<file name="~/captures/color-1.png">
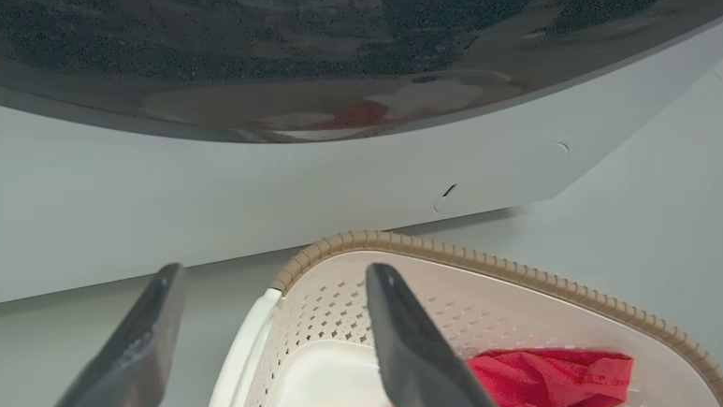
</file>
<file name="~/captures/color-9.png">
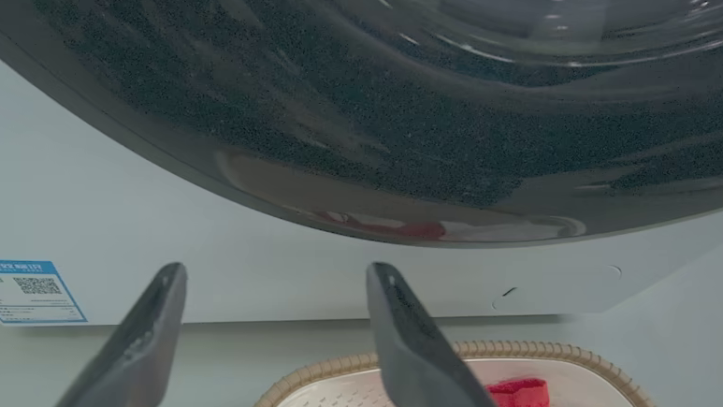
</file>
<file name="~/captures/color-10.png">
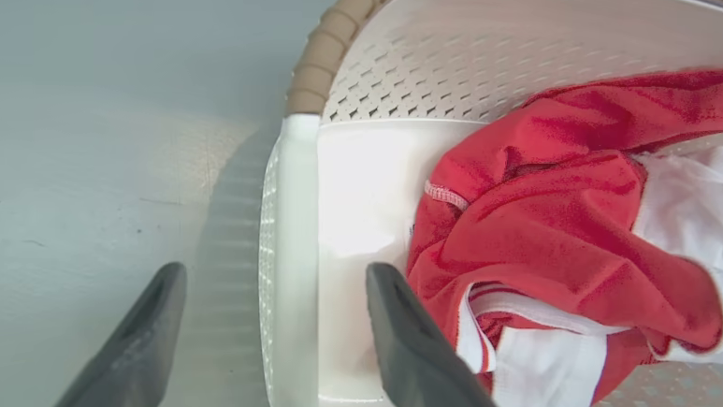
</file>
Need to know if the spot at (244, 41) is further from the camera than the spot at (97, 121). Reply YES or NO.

YES

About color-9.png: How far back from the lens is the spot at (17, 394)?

approx. 0.312 m

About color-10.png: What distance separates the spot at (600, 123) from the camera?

approx. 0.247 m

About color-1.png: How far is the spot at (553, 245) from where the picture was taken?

approx. 0.519 m

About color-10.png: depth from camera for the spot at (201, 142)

approx. 0.231 m

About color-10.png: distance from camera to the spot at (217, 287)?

approx. 0.227 m

